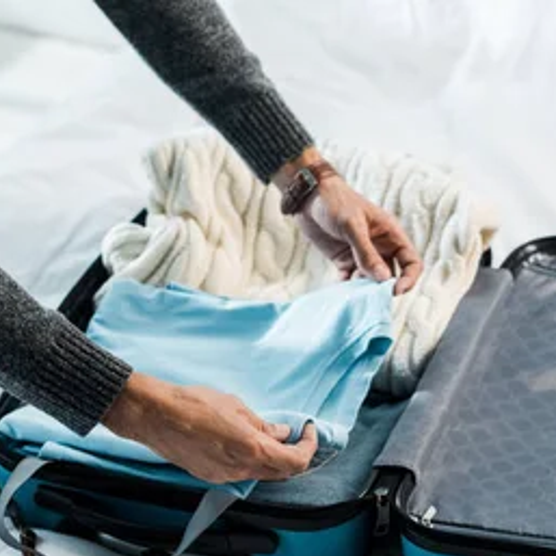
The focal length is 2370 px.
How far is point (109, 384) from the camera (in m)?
1.70
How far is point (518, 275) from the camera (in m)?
2.06
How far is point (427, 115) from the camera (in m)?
2.42
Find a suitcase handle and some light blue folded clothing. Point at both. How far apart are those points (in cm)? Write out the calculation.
Suitcase handle: at (154, 535), depth ≈ 180.9 cm
Light blue folded clothing: at (236, 362), depth ≈ 191.1 cm
Offset in the image plane ≈ 14.7 cm
Depth offset = 191.1 - 180.9 = 10.2 cm
Straight-line distance = sqrt(offset in the image plane^2 + depth offset^2) = sqrt(14.7^2 + 10.2^2) = 17.9 cm
